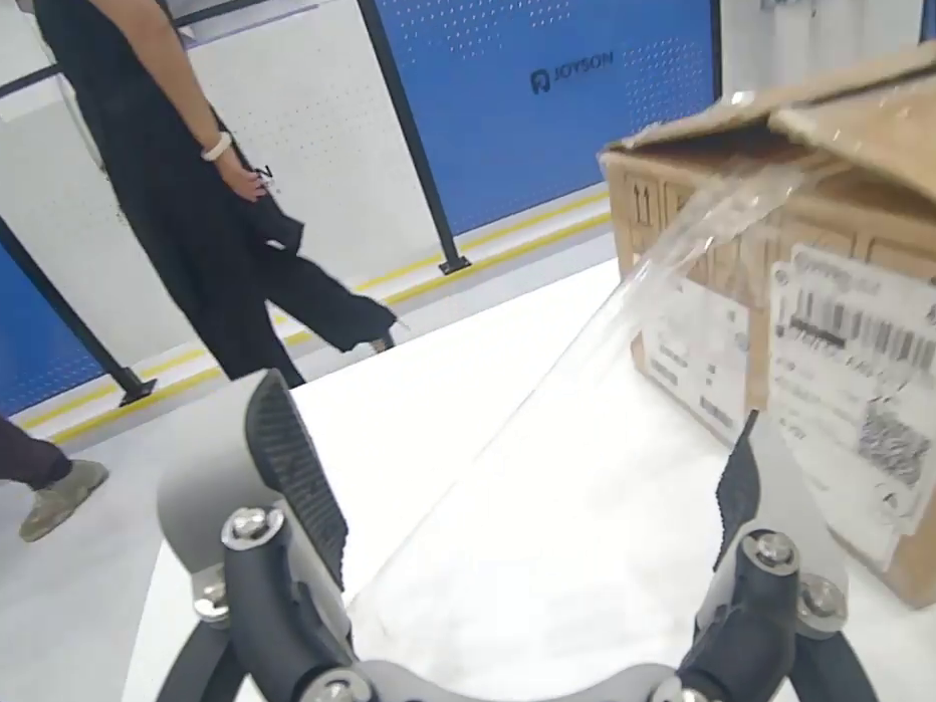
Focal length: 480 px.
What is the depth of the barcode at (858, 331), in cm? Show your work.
Actual span ≈ 5.0 cm
Edges: (797, 307), (933, 360)
Span in pixels = √((933 − 797)² + (360 − 307)²) = 146 px
Distance = focal length × actual span ÷ span in pixels = 480 × 5.0 ÷ 146 = 16.4 cm
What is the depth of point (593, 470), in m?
0.317
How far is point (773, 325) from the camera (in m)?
0.204
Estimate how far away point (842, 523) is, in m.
0.210
